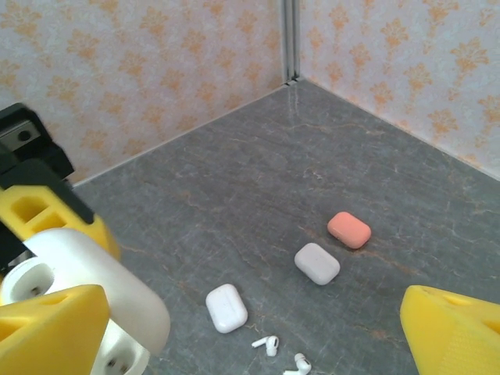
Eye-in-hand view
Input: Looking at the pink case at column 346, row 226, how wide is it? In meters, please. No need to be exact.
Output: 0.04m
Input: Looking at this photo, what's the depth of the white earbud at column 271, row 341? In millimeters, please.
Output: 364mm
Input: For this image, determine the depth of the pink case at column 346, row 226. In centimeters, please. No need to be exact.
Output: 45cm
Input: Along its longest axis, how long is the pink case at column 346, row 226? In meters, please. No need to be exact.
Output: 0.06m
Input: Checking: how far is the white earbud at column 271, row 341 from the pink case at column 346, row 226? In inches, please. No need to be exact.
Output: 8in
